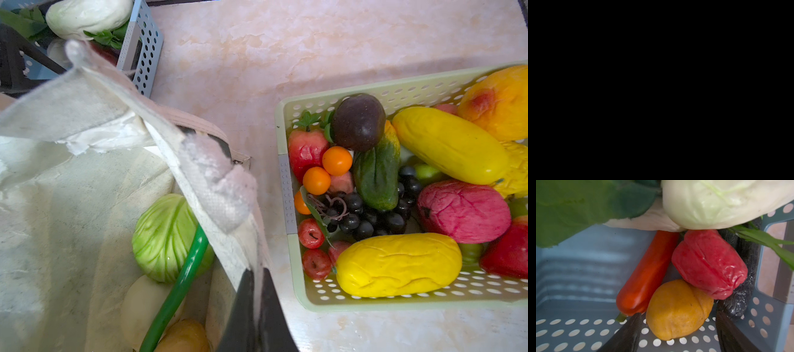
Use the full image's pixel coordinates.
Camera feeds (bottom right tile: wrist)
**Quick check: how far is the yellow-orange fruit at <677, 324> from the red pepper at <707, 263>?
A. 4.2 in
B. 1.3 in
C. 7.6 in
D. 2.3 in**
D.

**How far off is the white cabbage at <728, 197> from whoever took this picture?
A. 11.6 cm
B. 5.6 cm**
B.

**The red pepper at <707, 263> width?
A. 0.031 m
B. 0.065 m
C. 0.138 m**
B.

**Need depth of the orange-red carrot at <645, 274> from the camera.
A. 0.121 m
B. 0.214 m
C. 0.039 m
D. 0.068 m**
A.

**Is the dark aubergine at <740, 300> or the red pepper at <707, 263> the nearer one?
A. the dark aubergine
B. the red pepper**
B.

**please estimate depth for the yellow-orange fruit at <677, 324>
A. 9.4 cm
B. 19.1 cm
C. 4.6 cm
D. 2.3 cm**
A.

